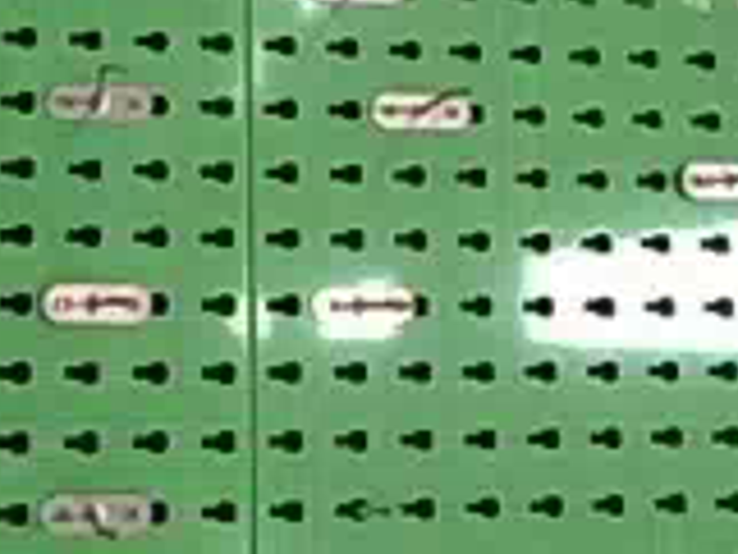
point column 451, row 327 depth estimate (cm): 81.1
point column 405, row 180 depth (cm): 82.0
point column 474, row 203 distance from lens (cm): 82.3
distance camera to point column 240, row 299 (cm): 75.7
